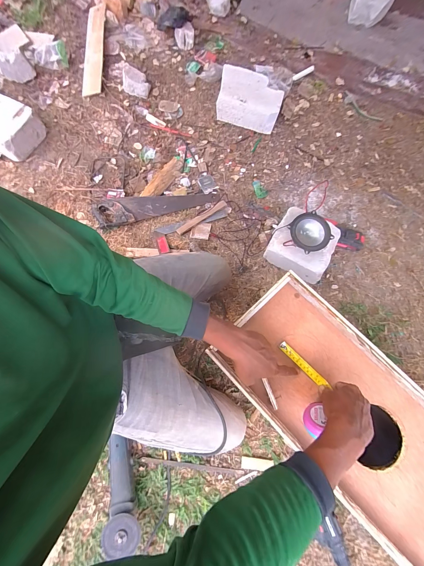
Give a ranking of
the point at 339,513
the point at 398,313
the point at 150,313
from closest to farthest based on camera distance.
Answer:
the point at 150,313 < the point at 339,513 < the point at 398,313

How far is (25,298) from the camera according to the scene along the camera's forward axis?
0.253 meters

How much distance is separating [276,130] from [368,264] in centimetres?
70.8

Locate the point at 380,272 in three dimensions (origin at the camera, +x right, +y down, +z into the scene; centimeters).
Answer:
(61.9, -3.6, 89.0)

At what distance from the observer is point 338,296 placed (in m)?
0.852

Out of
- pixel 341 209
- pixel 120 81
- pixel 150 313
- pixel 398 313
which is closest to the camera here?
pixel 150 313

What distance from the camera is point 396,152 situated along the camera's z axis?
1047mm

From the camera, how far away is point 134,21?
3.875 feet

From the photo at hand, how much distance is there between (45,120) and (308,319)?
1.304 metres

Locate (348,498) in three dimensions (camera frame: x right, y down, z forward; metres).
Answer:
(0.248, 0.394, 0.436)

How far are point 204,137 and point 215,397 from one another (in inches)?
41.36

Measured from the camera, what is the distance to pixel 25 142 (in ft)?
3.064

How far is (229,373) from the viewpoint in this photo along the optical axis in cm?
49.2

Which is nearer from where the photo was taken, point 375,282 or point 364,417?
point 364,417

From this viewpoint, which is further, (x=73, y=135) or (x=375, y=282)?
(x=73, y=135)

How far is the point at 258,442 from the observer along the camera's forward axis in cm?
72.4

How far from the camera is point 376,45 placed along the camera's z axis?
1.118 meters

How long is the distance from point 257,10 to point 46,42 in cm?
105.9

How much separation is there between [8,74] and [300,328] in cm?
155.1

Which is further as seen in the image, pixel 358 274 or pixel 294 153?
pixel 294 153

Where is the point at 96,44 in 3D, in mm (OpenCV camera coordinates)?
(-524, -1077, 1064)

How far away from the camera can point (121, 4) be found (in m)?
1.180

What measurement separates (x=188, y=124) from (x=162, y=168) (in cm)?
26.6
